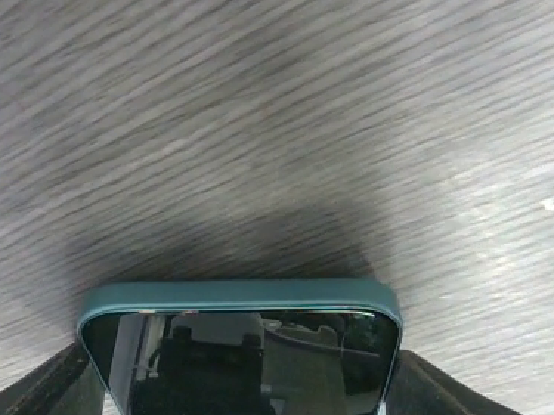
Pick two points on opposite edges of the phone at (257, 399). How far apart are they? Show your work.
Real size ≈ 6.6 cm
Opposite edges: (113, 401), (382, 398)
Apparent size = √((382 - 113)² + (401 - 398)²) = 269 px
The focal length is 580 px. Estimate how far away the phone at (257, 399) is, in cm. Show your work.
Distance = focal length × real size / apparent size = 580 × 6.6 / 269 = 14.2 cm
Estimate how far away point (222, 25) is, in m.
0.084
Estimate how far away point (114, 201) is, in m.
0.110
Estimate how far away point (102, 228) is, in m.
0.115
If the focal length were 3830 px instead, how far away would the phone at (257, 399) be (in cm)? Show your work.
Distance = focal length × real size / apparent size = 3830 × 6.6 / 269 = 94.0 cm
